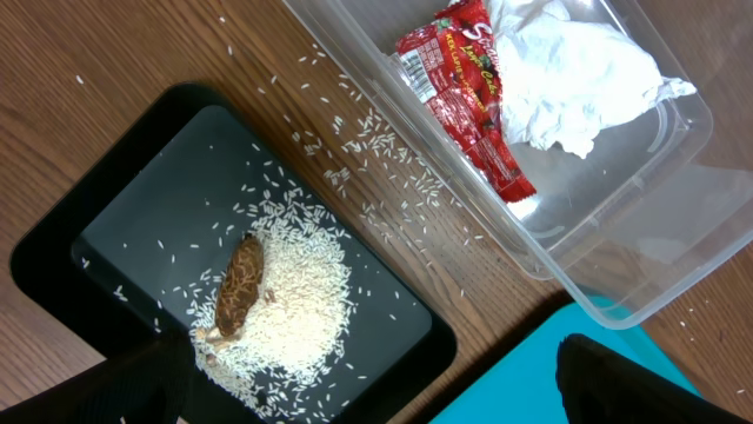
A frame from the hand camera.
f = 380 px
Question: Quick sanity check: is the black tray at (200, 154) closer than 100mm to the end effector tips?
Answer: No

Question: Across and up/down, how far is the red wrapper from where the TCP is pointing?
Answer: Right 45mm, up 57mm

